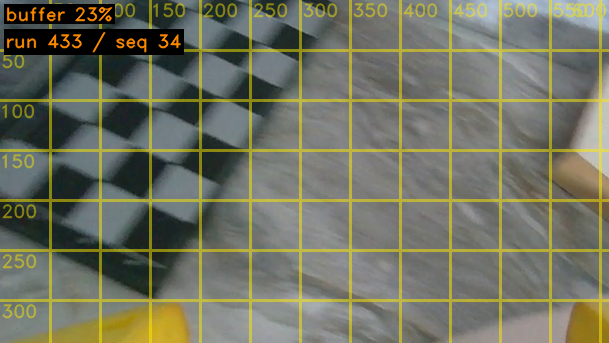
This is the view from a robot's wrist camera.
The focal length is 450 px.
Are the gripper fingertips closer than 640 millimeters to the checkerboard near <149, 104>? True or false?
True.
